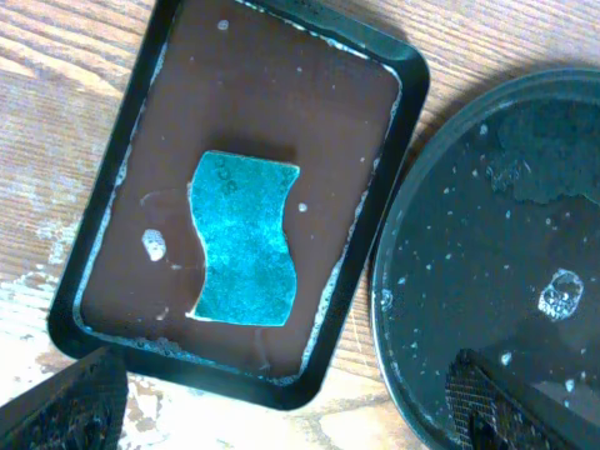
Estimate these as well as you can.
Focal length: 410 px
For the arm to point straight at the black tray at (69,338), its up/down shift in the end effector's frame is 11.3 cm down.
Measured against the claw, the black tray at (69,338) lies left.
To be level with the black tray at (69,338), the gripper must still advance 13.7 cm.
